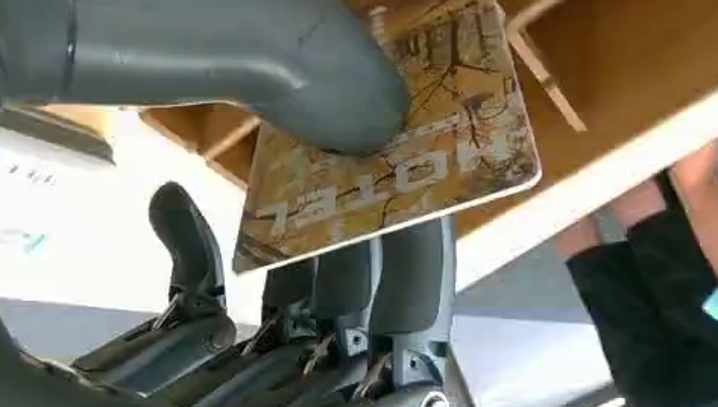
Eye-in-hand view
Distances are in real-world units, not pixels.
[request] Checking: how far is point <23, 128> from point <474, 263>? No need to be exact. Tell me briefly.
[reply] Looks like 463 mm.
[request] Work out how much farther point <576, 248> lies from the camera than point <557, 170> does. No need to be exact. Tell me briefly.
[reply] Point <576, 248> is 1340 mm farther back.
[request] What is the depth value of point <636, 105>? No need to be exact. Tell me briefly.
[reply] Looks like 233 mm.
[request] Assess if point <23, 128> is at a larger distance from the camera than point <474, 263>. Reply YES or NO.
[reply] NO
